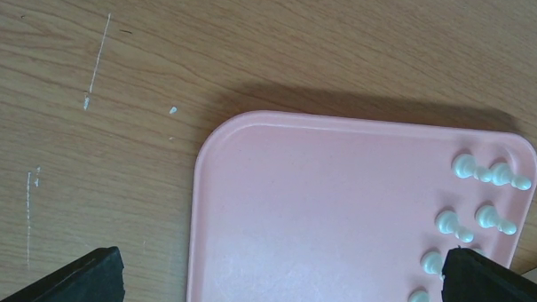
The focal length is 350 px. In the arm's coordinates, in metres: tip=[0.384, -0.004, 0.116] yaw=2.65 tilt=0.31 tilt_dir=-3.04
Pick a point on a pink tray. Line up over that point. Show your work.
Pink tray: pixel (316, 209)
Spot straight below the gripper: (236, 162)
Offset right in the image ≈ 0.046 m
Offset up in the image ≈ -0.033 m
Image right, in the arm's axes = (cos(yaw), sin(yaw)) = (cos(2.65), sin(2.65)) = (-0.882, 0.472)
Image up, in the arm's axes = (-sin(yaw), cos(yaw)) = (-0.472, -0.882)
Move = offset right × image right + offset up × image up = 0.046 × (-0.882, 0.472) + (-0.033) × (-0.472, -0.882) = (-0.025, 0.051) m
Goal = tip + move = (0.384, -0.004) + (-0.025, 0.051) = (0.359, 0.047) m
Distance to move = √((-0.025)² + 0.051²) = 0.057 m
Lined up before the move (within 0.02 m)? 0.057 ≥ 0.02, so no
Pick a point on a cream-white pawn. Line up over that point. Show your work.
Cream-white pawn: pixel (419, 300)
Spot straight below the gripper: (236, 162)
Offset right in the image ≈ 0.122 m
Offset up in the image ≈ -0.112 m
Image right, in the arm's axes = (cos(yaw), sin(yaw)) = (cos(2.65), sin(2.65)) = (-0.882, 0.472)
Image up, in the arm's axes = (-sin(yaw), cos(yaw)) = (-0.472, -0.882)
Move = offset right × image right + offset up × image up = 0.122 × (-0.882, 0.472) + (-0.112) × (-0.472, -0.882) = (-0.055, 0.156) m
Goal = tip + move = (0.384, -0.004) + (-0.055, 0.156) = (0.329, 0.152) m
Distance to move = √((-0.055)² + 0.156²) = 0.165 m
Lined up before the move (within 0.02 m)? 0.165 ≥ 0.02, so no
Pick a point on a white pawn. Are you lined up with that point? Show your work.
White pawn: pixel (488, 218)
Spot straight below the gripper: (236, 162)
Offset right in the image ≈ 0.167 m
Offset up in the image ≈ -0.051 m
Image right, in the arm's axes = (cos(yaw), sin(yaw)) = (cos(2.65), sin(2.65)) = (-0.882, 0.472)
Image up, in the arm's axes = (-sin(yaw), cos(yaw)) = (-0.472, -0.882)
Move = offset right × image right + offset up × image up = 0.167 × (-0.882, 0.472) + (-0.051) × (-0.472, -0.882) = (-0.123, 0.124) m
Goal = tip + move = (0.384, -0.004) + (-0.123, 0.124) = (0.261, 0.120) m
Distance to move = √((-0.123)² + 0.124²) = 0.175 m
Lined up (within 0.02 m)? 0.175 ≥ 0.02, so no
